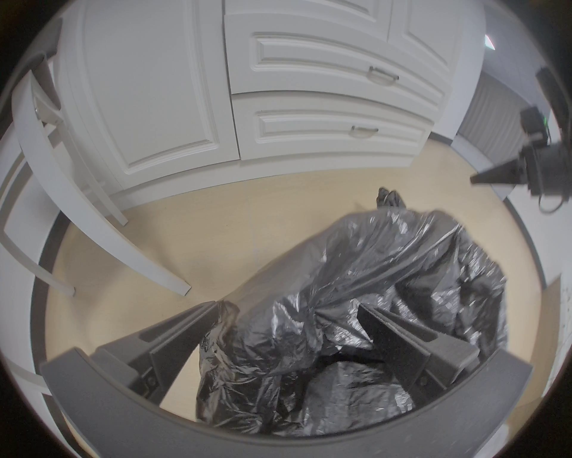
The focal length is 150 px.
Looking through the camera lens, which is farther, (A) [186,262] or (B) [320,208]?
(B) [320,208]

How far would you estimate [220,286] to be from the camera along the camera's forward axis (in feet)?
0.979

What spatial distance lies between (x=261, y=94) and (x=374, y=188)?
1.529 ft

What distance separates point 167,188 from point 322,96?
531 millimetres

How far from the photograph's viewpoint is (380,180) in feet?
1.750

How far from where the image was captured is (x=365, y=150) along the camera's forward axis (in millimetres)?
490

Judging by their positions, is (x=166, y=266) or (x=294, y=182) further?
(x=294, y=182)

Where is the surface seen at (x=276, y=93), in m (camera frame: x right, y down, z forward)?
(-0.022, -0.319, 0.291)

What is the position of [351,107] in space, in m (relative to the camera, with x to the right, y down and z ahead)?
(0.189, -0.349, 0.351)

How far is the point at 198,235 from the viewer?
1.205 feet

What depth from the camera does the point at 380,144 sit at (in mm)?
477

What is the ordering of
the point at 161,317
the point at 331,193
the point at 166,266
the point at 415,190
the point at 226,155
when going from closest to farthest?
the point at 161,317 < the point at 166,266 < the point at 226,155 < the point at 331,193 < the point at 415,190

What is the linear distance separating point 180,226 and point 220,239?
0.136 metres

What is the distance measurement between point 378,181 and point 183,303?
0.716 metres

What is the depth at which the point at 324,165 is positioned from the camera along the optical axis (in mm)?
525

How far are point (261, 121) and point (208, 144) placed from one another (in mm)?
151

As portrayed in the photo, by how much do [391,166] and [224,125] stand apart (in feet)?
2.300

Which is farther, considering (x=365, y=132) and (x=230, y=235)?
(x=365, y=132)

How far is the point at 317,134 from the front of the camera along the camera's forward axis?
41.3 cm

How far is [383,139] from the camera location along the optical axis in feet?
1.519

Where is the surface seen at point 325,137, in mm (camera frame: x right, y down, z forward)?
(121, -283, 422)

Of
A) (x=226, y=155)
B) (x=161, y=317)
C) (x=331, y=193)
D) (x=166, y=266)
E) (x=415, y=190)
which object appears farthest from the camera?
(x=415, y=190)

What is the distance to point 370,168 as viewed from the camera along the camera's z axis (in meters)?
0.576
